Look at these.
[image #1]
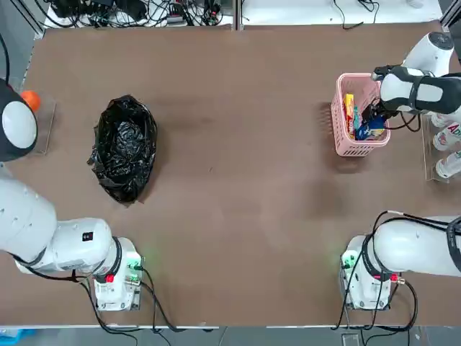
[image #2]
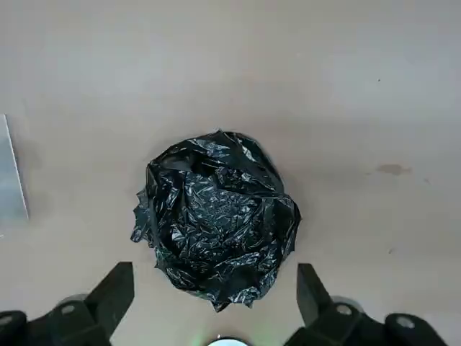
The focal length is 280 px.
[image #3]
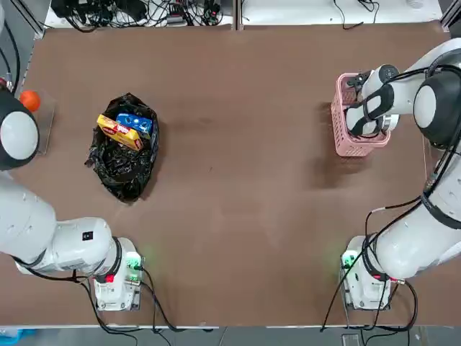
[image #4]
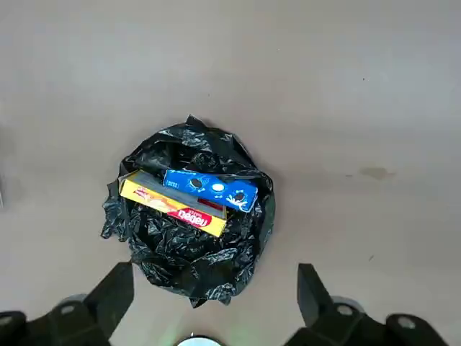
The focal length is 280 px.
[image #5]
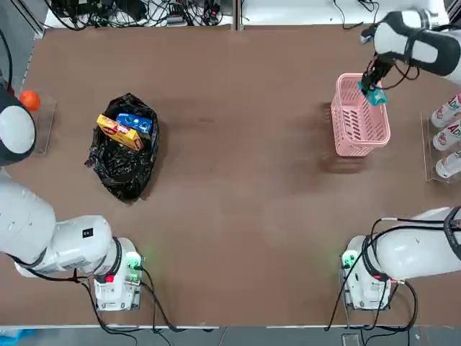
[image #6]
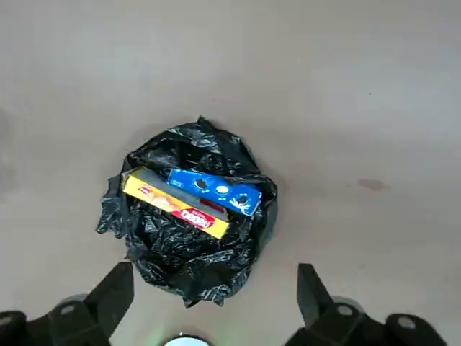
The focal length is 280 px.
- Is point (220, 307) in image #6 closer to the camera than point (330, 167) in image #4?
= No.
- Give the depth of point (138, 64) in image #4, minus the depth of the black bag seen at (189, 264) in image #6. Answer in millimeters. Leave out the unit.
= -91
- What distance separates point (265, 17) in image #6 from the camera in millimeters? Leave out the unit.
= 505
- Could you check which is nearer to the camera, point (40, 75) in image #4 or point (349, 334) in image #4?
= point (349, 334) in image #4
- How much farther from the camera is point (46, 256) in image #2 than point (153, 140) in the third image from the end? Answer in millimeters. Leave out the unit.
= 139
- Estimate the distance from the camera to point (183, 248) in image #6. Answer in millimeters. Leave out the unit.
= 626
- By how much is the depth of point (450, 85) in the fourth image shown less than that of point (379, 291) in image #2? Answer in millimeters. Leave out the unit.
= 155
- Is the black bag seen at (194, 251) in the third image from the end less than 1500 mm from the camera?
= Yes.
